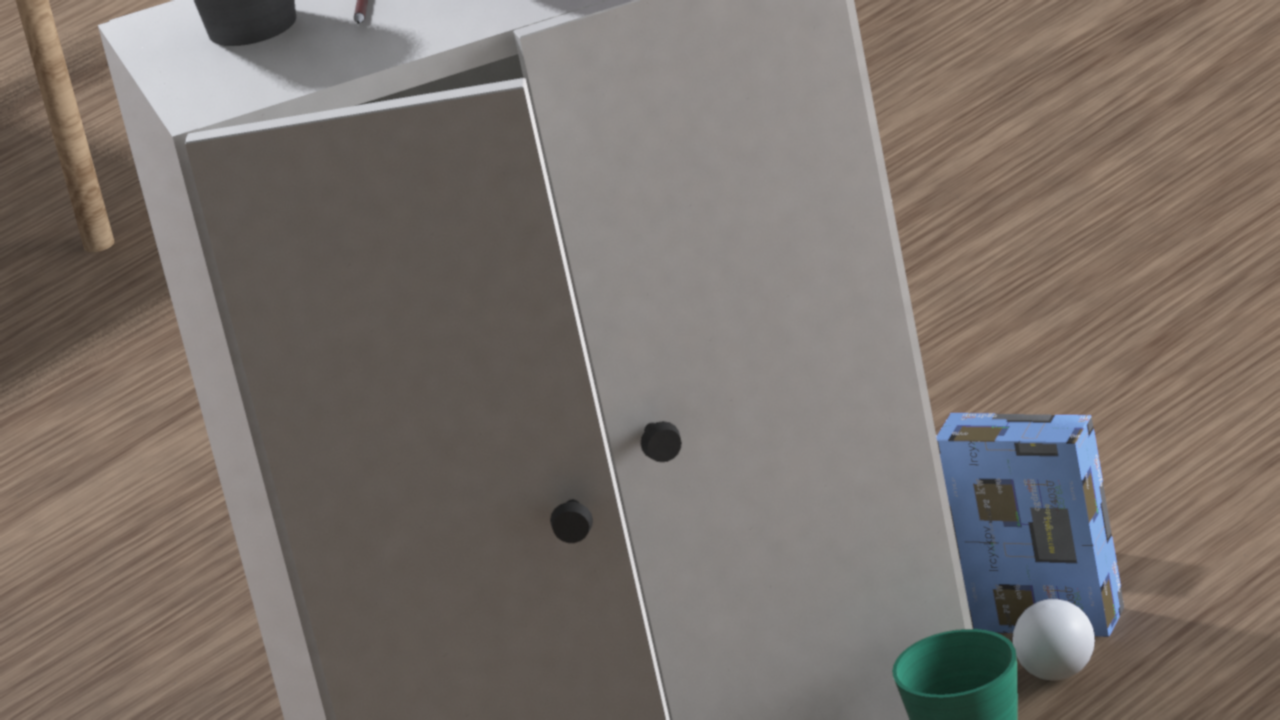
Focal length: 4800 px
Depth reading at the box at (1029, 517)? (in m) 3.38 metres
Please identify which of the point at (741, 167) and the point at (992, 115) is nearest the camera. the point at (741, 167)
Which lies at a shorter distance from the camera: the point at (654, 711) or the point at (169, 315)? the point at (654, 711)
Depth reading at the ball at (1053, 639)? (in m) 3.33 metres
Work out how far the point at (774, 123) is from the camera's viewpoint. (in m) 3.12 metres
What distance is the point at (1067, 467) from the camera at? (in m) 3.35 metres
